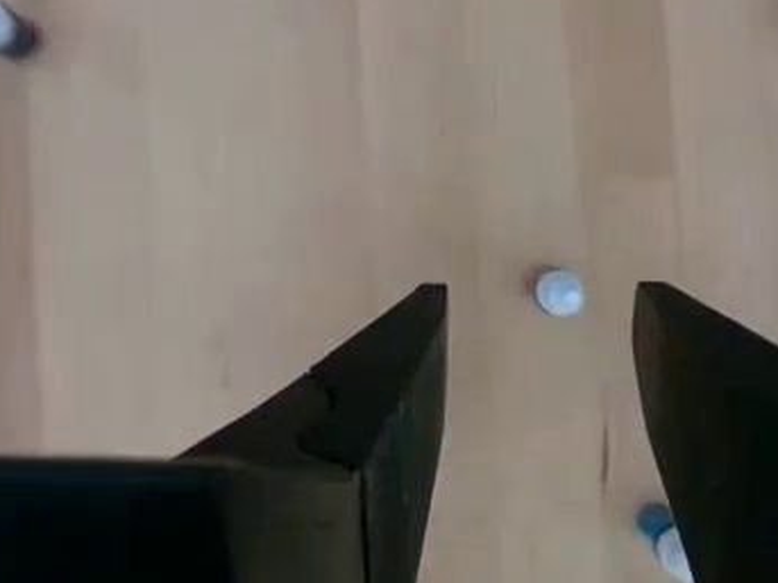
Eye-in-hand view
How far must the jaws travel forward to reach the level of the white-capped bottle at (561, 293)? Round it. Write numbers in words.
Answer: Seventeen centimetres.
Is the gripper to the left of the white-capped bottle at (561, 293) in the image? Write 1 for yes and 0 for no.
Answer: 1
